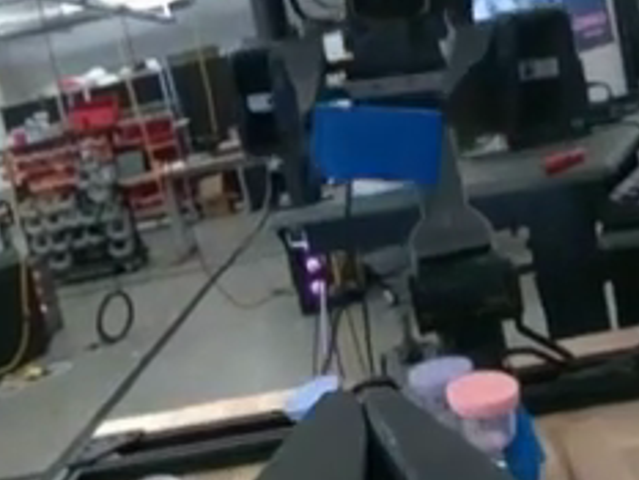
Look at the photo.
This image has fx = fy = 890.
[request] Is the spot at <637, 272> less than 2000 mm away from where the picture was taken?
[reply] Yes
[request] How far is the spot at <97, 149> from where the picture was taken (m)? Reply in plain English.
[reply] From where the picture was taken, the spot at <97, 149> is about 5.207 m away.
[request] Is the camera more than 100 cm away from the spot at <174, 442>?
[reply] No
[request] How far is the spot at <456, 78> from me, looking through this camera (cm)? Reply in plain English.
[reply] In this image, the depth of the spot at <456, 78> is roughly 44.2 cm.
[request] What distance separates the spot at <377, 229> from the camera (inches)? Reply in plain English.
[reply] Relative to the camera, the spot at <377, 229> sits at a depth of 43.7 in.
